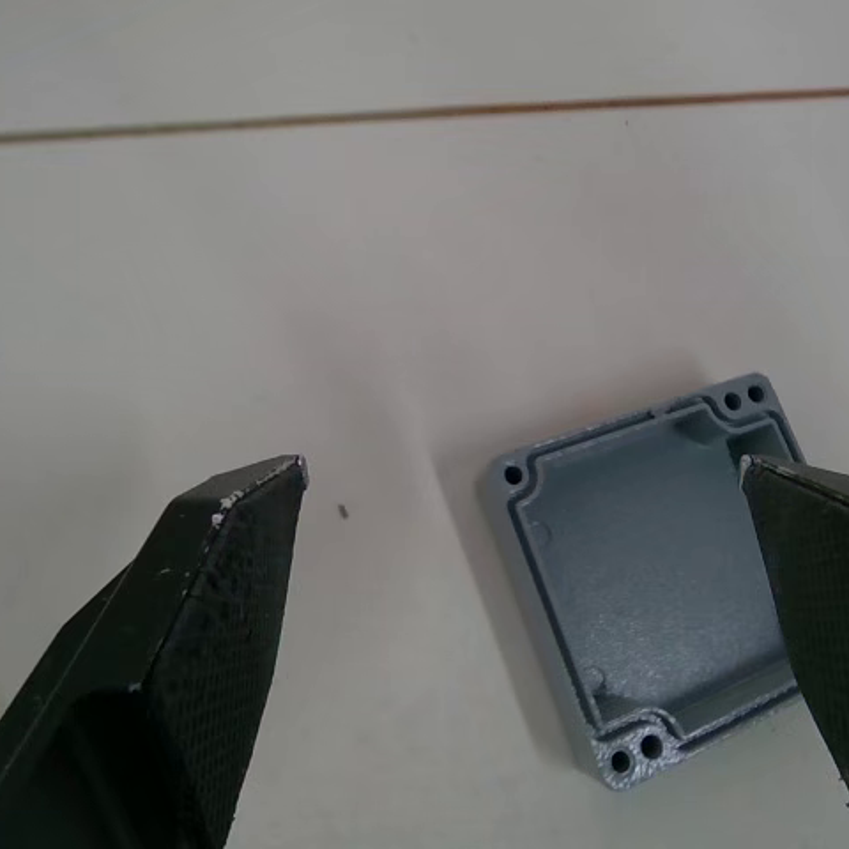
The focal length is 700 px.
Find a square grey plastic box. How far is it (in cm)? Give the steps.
Location: (621, 522)
Opposite edges: (619, 417), (734, 729)
Apparent size = √((734 - 619)² + (729 - 417)²) = 333 px
Real size ≈ 7.4 cm
Distance from the camera = focal length · real size / apparent size = 700 · 7.4 / 333 = 15.6 cm
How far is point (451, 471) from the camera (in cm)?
17.1
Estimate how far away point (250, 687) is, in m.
0.08
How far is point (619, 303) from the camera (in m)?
0.20
